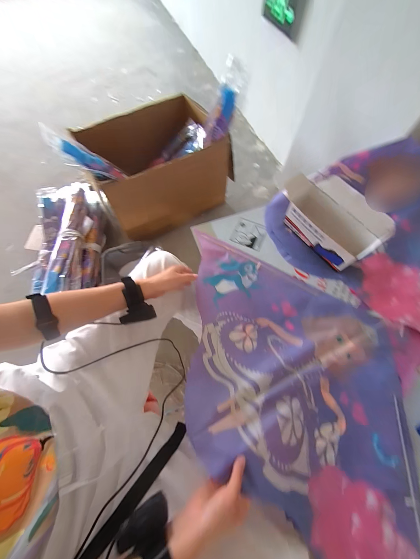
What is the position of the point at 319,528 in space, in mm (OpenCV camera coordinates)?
(199, 454, 376)

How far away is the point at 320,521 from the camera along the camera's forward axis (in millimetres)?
382

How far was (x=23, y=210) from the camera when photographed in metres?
1.29

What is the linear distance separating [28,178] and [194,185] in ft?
4.16

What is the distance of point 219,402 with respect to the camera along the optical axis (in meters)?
0.43

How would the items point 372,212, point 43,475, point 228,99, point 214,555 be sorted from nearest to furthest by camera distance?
1. point 43,475
2. point 214,555
3. point 372,212
4. point 228,99

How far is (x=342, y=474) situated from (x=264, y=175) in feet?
4.76

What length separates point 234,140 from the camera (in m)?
1.44

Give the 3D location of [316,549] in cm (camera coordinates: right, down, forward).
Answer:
(18.6, 47.4, 36.1)

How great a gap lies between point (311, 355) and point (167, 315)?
1.253ft

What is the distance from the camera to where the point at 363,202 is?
1.724ft

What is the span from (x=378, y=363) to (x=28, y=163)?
2173mm

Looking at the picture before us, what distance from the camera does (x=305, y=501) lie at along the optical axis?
0.38 meters

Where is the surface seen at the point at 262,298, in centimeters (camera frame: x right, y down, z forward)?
(13.9, 5.1, 54.4)

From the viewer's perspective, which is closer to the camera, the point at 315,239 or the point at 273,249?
the point at 315,239

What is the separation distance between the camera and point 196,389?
44.7 centimetres

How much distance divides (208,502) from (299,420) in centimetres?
22.2

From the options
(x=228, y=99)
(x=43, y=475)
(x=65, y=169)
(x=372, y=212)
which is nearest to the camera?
(x=43, y=475)

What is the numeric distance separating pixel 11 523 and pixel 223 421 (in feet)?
1.01

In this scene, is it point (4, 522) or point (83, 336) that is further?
point (83, 336)

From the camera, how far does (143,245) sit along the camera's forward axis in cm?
97.1

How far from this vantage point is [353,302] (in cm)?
53.5
